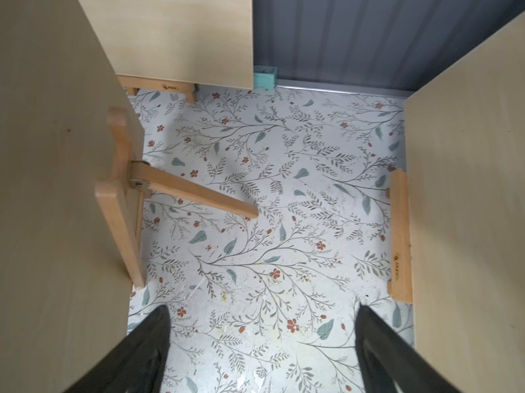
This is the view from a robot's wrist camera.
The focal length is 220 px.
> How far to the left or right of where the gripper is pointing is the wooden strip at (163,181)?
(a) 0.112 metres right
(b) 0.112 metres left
(b) 0.112 metres left
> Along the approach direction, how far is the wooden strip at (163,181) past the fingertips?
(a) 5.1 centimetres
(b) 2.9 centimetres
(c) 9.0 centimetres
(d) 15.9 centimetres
(d) 15.9 centimetres
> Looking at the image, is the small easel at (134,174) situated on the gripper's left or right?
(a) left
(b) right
(a) left
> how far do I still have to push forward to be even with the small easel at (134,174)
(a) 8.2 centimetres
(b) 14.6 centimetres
(b) 14.6 centimetres
